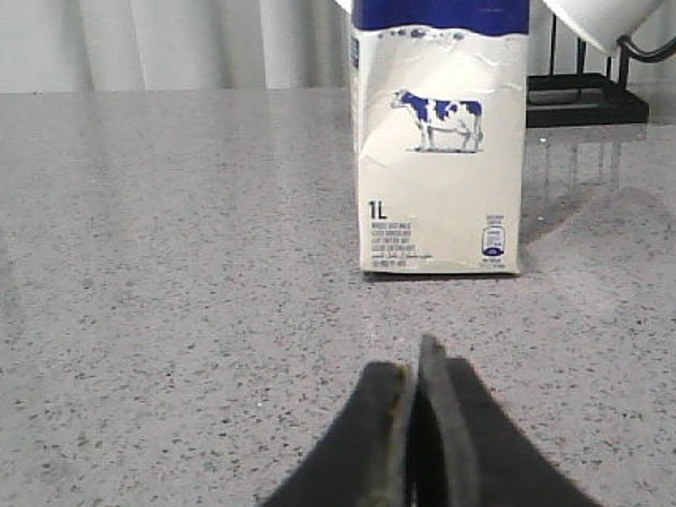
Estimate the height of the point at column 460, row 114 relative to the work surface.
Approx. 7.8 cm
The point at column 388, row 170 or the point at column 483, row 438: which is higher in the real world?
The point at column 483, row 438
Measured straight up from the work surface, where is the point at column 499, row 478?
Approx. 10.3 cm
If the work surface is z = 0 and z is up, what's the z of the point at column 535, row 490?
Approx. 10.3 cm
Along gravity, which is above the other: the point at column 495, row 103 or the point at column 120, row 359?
The point at column 495, row 103
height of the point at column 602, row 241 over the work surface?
Approx. 0.0 cm
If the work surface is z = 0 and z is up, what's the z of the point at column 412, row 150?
Approx. 6.3 cm
